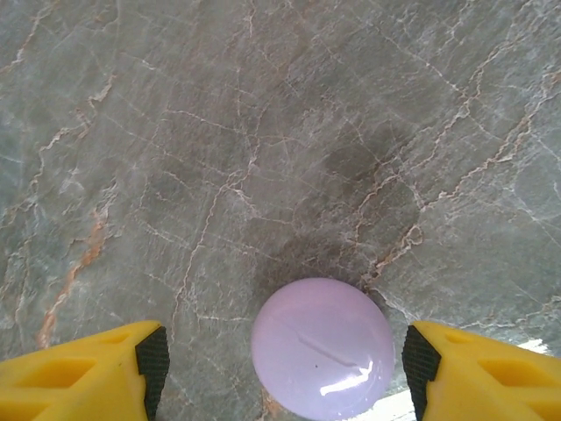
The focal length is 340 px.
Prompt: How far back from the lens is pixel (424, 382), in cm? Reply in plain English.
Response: The camera is separated from pixel (424, 382) by 8.1 cm.

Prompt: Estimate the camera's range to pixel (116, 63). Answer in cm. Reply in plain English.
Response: The estimated depth of pixel (116, 63) from the camera is 13.5 cm.

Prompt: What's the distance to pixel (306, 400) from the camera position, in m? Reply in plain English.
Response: Pixel (306, 400) lies at roughly 0.114 m from the camera.

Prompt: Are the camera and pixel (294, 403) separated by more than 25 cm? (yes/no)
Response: no

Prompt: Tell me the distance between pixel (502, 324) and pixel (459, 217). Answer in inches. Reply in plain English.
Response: The 3D distance between pixel (502, 324) and pixel (459, 217) comes to 1.6 in.

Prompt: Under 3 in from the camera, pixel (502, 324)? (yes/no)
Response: no

